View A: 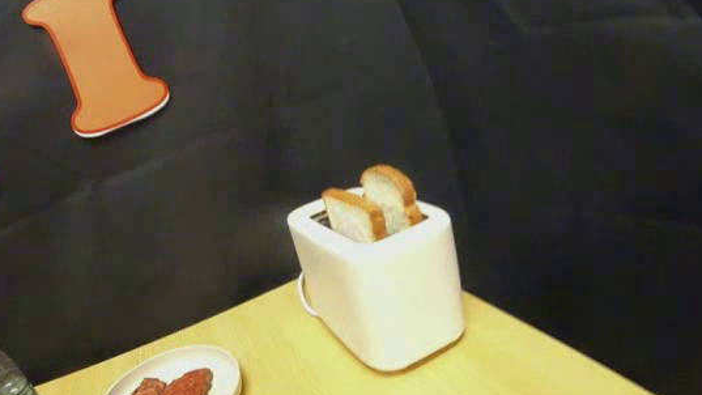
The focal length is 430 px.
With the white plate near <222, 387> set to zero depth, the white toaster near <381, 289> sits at -5.6 cm.
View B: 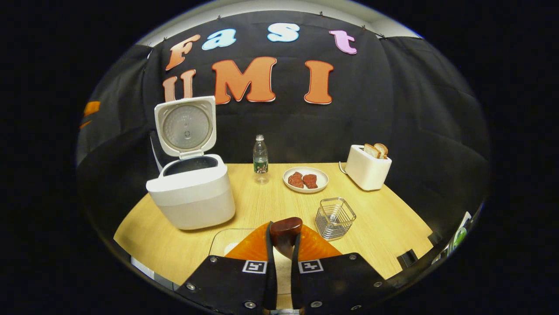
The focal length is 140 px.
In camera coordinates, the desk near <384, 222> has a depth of 30.6 cm.
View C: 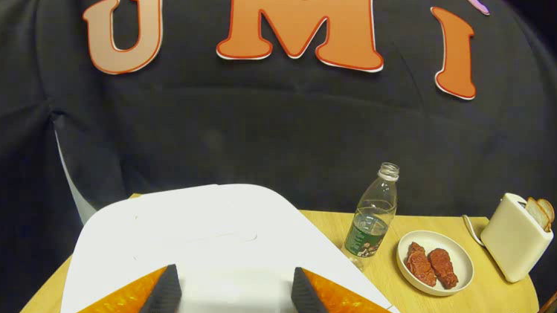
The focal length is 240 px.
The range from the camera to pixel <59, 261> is 50.7 cm.
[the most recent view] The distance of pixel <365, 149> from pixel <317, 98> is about 17.1 cm.
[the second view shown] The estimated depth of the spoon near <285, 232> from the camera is 9.7 cm.
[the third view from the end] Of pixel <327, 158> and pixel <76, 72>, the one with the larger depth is pixel <327, 158>.
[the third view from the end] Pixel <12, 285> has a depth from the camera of 48.8 cm.
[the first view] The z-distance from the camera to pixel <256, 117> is 64.9 cm.
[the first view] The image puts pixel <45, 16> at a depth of 46.5 cm.
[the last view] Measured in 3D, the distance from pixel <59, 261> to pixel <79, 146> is 51.1 cm.
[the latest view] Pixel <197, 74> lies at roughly 48.6 cm from the camera.
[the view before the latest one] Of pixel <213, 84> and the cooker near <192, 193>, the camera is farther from pixel <213, 84>.
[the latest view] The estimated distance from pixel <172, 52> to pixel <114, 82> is 21.4 cm.
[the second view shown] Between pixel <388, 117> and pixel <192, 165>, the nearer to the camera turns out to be pixel <192, 165>.
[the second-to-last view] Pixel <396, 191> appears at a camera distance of 66.4 cm.
